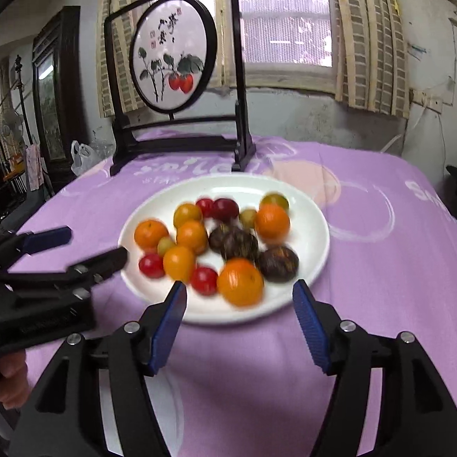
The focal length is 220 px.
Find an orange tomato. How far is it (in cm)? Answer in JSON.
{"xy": [180, 257], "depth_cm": 20.9}
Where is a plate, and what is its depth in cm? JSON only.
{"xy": [309, 235], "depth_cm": 25.5}
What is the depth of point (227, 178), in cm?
34.8
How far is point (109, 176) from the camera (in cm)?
48.3
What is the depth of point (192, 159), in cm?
47.6
